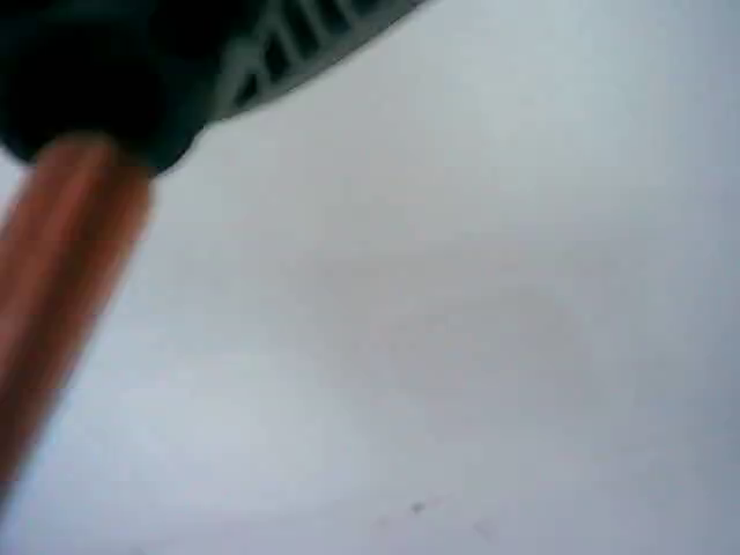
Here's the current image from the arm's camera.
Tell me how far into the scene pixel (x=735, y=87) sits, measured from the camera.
~11.8 cm
